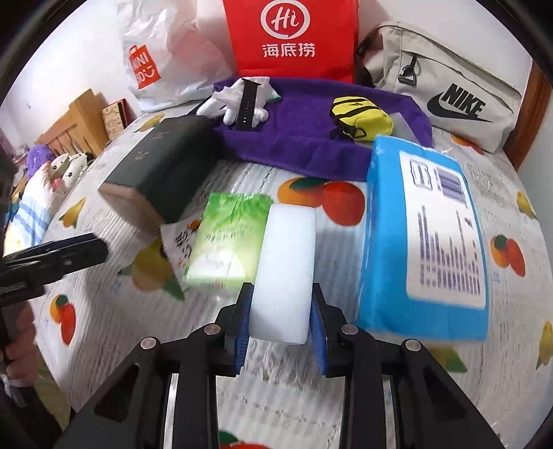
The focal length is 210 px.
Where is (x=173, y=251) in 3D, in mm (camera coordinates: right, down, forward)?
(-94, 15, 170)

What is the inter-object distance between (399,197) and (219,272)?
0.125 meters

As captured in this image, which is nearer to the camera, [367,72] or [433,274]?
[433,274]

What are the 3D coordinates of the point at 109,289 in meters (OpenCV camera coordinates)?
(-0.173, 0.055, 0.158)

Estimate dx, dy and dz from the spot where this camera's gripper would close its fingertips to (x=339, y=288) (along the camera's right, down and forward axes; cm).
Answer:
(4.3, 0.4, 2.3)

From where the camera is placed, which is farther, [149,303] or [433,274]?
[149,303]

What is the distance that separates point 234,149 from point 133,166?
0.110 meters

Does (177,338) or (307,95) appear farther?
(307,95)

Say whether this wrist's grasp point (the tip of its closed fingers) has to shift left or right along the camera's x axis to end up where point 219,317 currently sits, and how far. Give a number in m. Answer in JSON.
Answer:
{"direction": "left", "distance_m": 0.029}

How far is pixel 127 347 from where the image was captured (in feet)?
0.424

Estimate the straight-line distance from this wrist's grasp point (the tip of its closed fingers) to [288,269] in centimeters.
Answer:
2.8

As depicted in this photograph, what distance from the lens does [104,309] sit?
14.7 cm

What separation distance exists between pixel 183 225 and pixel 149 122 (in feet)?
1.108

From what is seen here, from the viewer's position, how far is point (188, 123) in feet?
0.603

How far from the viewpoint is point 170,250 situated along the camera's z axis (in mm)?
169

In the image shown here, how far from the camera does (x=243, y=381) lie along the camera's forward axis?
0.119 metres

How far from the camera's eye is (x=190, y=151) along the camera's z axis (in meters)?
0.180

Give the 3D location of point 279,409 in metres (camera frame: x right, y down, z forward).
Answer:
(-0.001, 0.117, 0.107)

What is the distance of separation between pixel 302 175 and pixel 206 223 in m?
0.110

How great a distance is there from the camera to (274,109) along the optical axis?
0.292m

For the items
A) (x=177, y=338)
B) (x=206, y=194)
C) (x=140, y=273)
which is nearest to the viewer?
(x=177, y=338)

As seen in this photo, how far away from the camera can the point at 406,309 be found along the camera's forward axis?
8.5cm

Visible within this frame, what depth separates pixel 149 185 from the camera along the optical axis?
0.147 m

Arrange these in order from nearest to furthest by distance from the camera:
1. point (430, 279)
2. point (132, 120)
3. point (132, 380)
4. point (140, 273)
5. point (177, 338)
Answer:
point (132, 380) → point (430, 279) → point (177, 338) → point (140, 273) → point (132, 120)

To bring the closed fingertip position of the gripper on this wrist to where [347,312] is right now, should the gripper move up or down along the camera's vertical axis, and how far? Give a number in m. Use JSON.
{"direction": "down", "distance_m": 0.020}

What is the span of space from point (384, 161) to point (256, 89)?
9.45 inches
